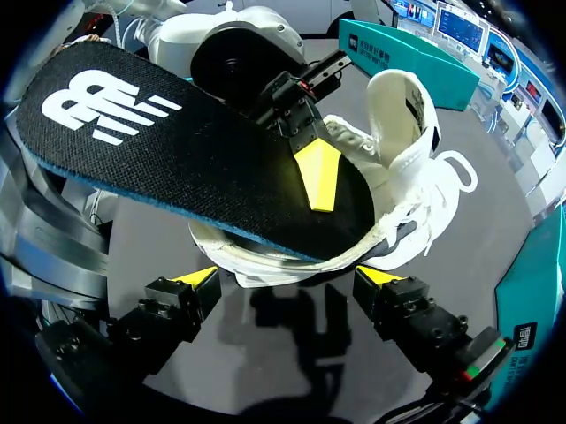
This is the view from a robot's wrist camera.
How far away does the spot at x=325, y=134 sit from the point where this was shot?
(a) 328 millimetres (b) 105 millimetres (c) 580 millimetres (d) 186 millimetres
b
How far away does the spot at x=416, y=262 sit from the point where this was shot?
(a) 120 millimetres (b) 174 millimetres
b
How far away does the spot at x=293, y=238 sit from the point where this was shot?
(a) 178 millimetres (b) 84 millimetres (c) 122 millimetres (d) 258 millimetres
b
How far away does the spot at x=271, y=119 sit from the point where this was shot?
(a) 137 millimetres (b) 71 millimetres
a
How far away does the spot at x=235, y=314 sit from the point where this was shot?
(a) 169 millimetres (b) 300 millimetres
a
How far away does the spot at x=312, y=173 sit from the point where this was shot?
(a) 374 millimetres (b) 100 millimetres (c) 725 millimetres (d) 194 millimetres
b
